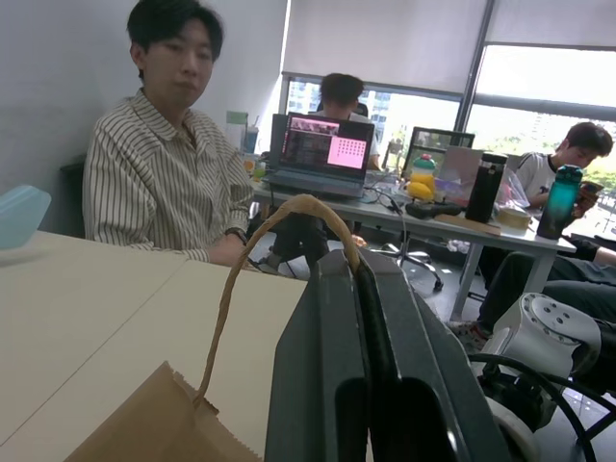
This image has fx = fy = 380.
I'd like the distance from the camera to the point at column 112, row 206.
82.0 cm
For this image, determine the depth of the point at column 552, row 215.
109.1 cm
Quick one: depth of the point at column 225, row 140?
108.3 cm
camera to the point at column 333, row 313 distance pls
6.5 cm
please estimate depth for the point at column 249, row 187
112.2 cm
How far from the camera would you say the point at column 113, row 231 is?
82.5 cm
